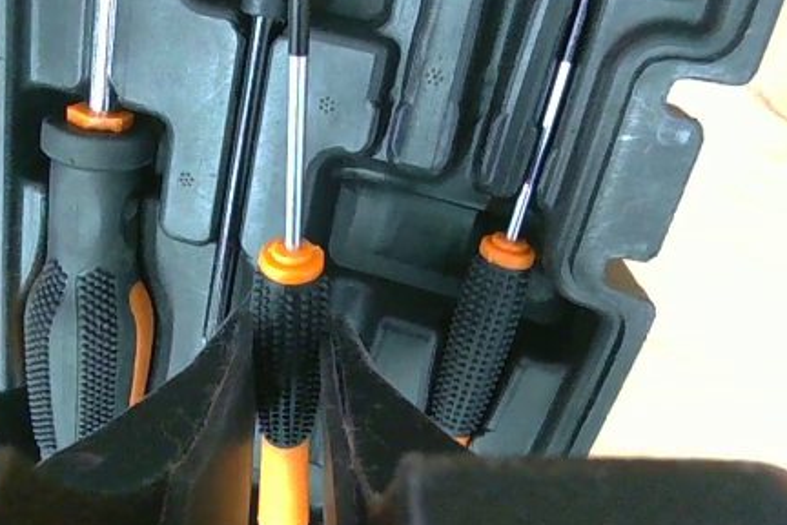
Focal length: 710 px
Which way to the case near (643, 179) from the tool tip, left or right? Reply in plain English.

Relative to the gripper, the case near (643, 179) is on the right.

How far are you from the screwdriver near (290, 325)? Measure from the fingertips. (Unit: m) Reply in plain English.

The separation between the fingertips and the screwdriver near (290, 325) measures 0.023m.

